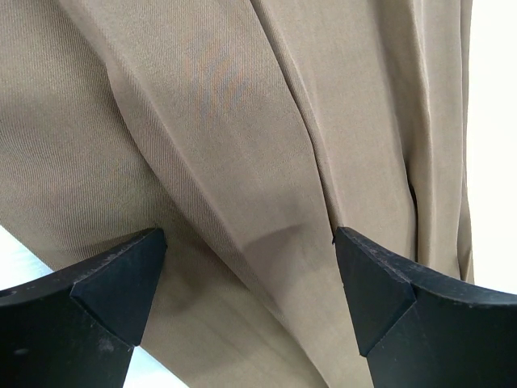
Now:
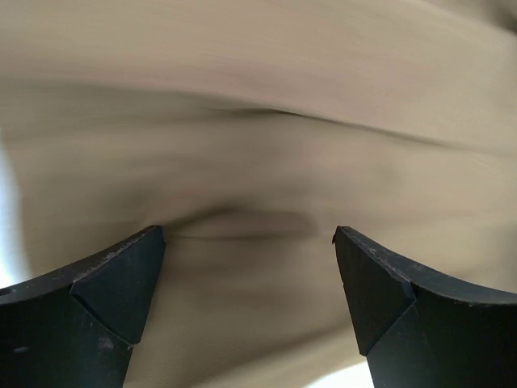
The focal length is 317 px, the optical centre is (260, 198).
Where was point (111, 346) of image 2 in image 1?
on the gripper
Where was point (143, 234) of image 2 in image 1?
on the gripper
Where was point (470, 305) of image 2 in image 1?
on the gripper
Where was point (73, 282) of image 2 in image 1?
on the gripper
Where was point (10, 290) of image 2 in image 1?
on the gripper
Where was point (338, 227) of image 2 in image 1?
on the gripper
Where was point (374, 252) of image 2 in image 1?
on the gripper
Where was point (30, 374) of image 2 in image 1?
on the gripper
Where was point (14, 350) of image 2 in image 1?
on the gripper
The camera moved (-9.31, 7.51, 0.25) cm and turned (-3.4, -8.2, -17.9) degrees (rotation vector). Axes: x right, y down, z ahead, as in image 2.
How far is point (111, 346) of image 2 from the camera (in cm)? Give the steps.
Match in image 1: it moves with the camera, so can't triangulate
Depth by eye ~ 9.9 cm
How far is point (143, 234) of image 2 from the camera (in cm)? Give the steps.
Match in image 1: it moves with the camera, so can't triangulate
Depth by eye ~ 13.1 cm
